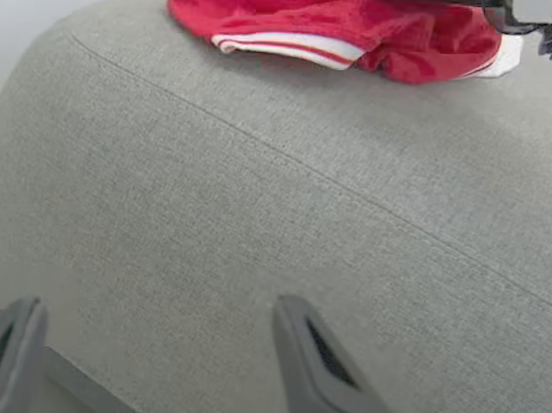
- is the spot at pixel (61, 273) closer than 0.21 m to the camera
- No
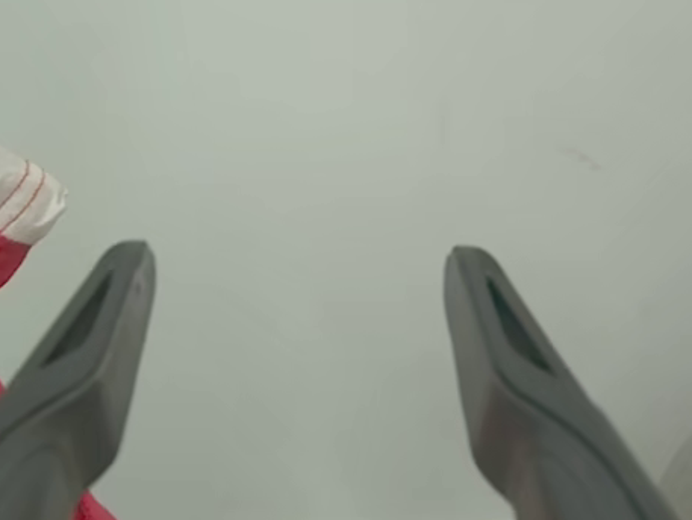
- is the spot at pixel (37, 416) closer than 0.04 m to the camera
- No
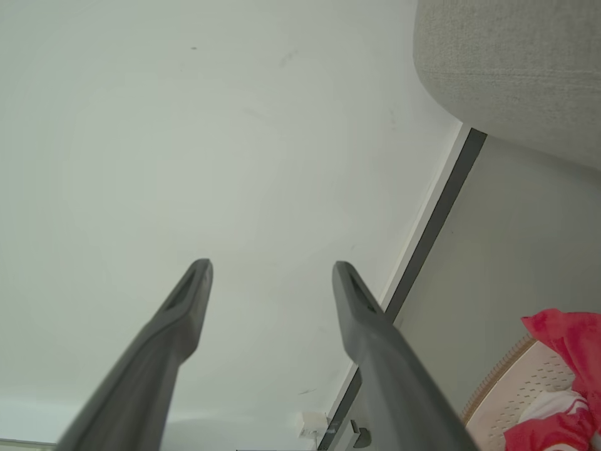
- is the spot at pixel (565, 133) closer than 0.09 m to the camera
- No
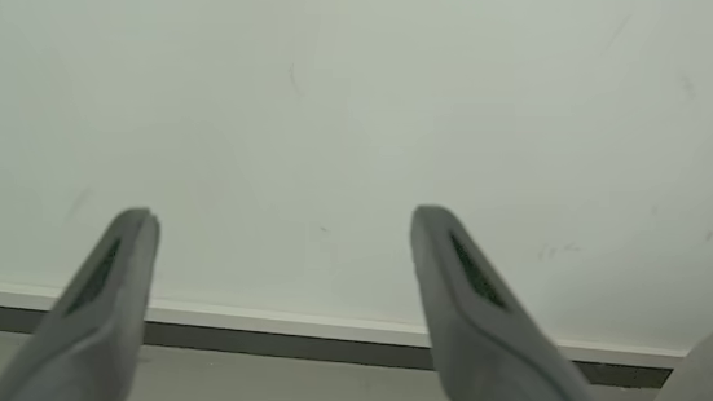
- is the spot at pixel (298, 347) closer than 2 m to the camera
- Yes
